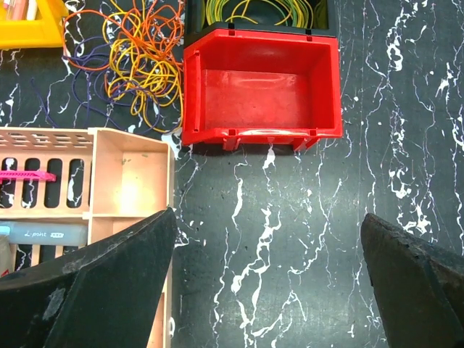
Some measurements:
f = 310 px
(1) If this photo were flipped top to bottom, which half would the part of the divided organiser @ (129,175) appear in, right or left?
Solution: left
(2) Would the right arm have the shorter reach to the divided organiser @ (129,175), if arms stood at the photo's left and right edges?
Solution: no
